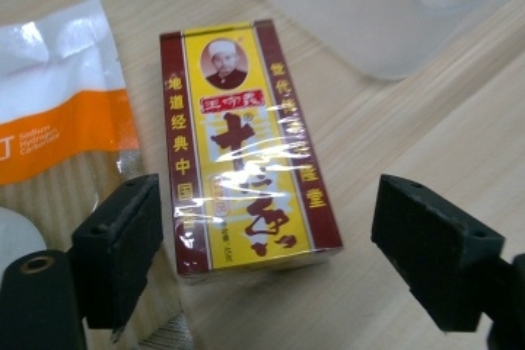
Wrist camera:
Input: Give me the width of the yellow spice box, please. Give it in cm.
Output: 5.7
